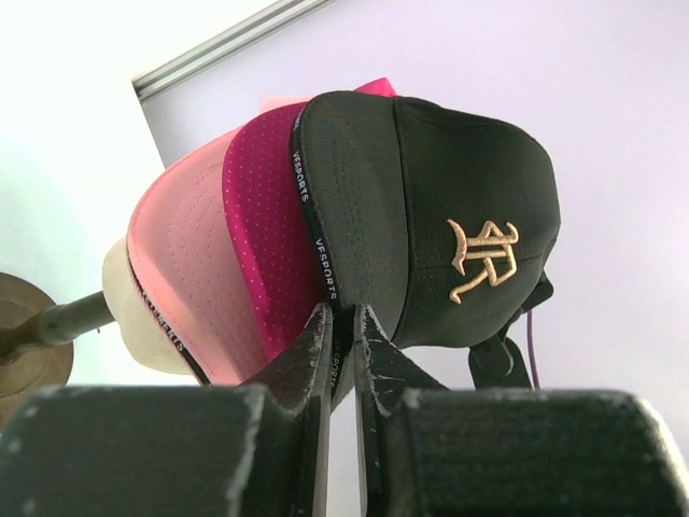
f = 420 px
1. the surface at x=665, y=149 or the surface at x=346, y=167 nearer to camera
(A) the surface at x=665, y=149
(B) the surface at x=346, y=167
(B) the surface at x=346, y=167
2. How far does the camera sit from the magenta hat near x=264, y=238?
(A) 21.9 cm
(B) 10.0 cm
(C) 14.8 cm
(C) 14.8 cm
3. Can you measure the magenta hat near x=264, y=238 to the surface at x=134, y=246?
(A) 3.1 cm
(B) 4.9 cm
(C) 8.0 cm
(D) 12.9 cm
(B) 4.9 cm
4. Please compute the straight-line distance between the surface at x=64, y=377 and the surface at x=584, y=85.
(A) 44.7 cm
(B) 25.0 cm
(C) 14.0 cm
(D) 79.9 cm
(D) 79.9 cm
